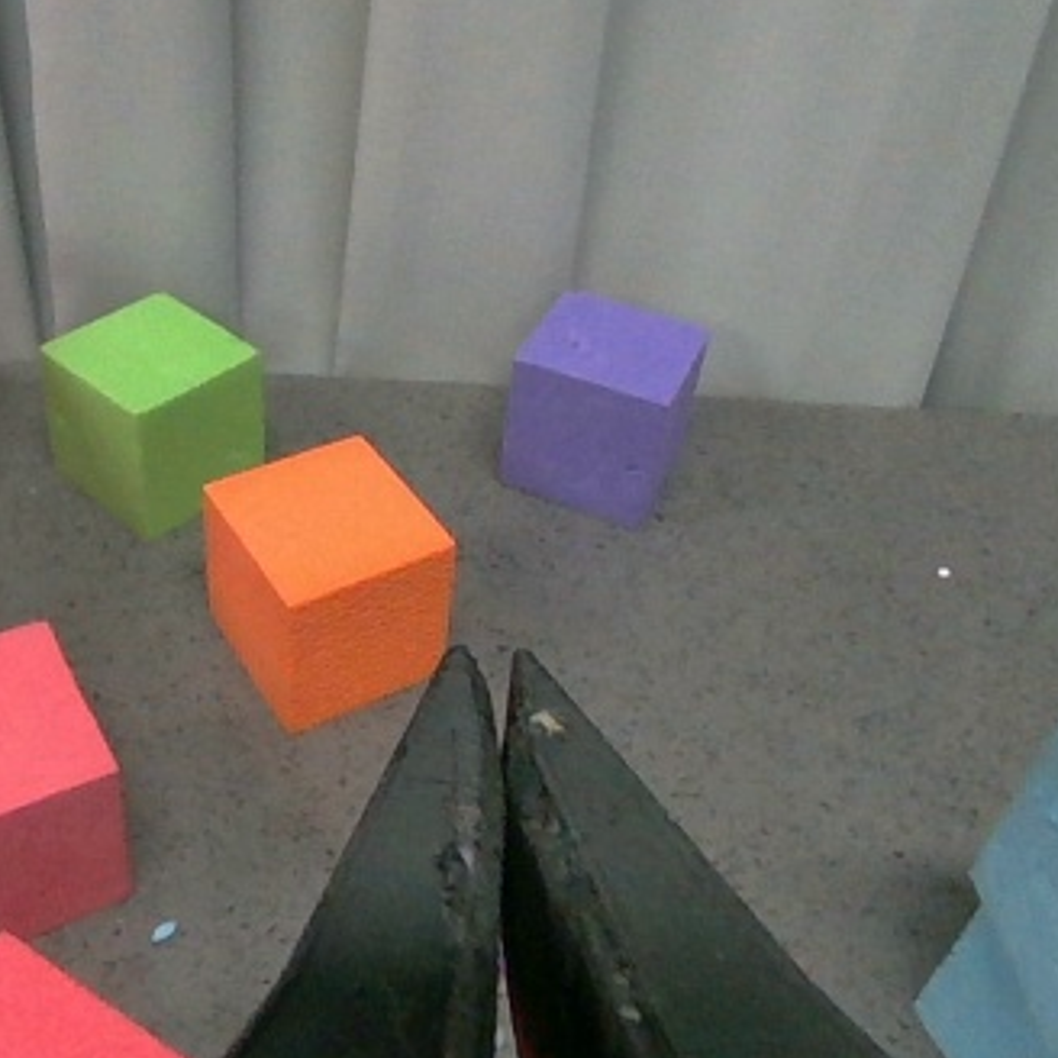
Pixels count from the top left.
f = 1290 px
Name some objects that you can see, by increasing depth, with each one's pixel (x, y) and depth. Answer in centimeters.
1. orange cube: [330, 578]; 38.8 cm
2. green cube: [149, 401]; 45.9 cm
3. purple cube: [601, 391]; 48.4 cm

